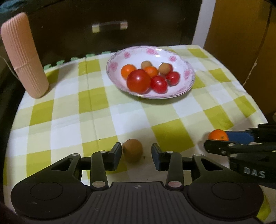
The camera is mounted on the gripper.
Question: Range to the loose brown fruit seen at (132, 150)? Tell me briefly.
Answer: The loose brown fruit seen at (132, 150) lies at roughly 0.156 m from the camera.

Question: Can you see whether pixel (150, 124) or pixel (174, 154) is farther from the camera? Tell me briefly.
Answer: Comparing how far pixel (150, 124) and pixel (174, 154) are from the camera, the farther is pixel (150, 124).

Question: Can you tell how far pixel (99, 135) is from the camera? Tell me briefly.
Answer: Relative to the camera, pixel (99, 135) sits at a depth of 0.185 m.

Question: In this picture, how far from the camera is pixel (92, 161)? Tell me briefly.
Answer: Along the camera's viewing axis, pixel (92, 161) is 0.085 m out.

